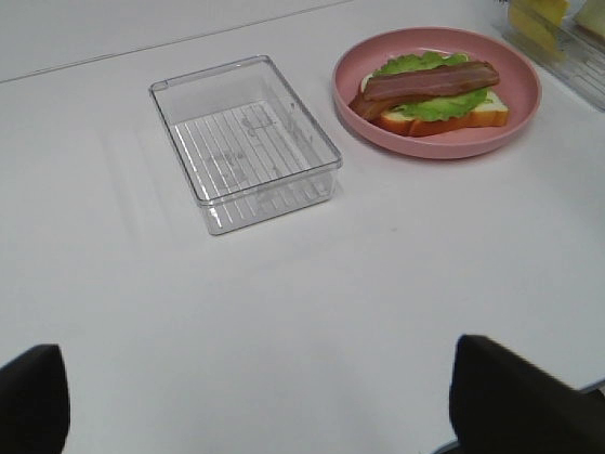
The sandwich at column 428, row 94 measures 6 inches across.
